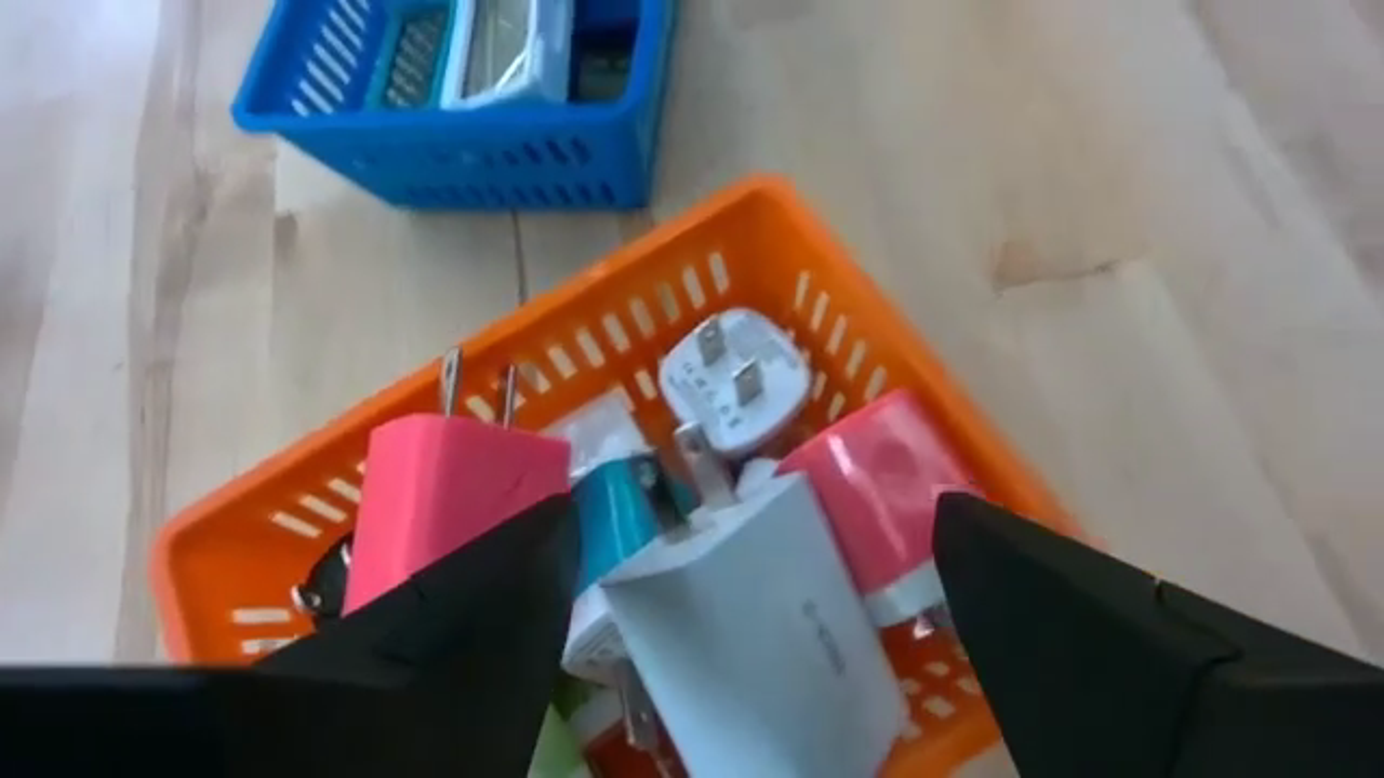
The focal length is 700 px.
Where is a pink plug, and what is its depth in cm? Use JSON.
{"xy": [881, 467], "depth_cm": 11.8}
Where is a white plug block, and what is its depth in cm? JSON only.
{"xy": [732, 370], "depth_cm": 15.2}
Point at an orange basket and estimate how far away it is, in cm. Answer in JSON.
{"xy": [747, 251], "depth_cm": 15.6}
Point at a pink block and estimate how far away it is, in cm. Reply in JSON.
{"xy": [459, 472], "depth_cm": 11.7}
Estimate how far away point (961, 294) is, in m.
0.19
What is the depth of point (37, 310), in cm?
24.4
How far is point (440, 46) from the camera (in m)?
0.23
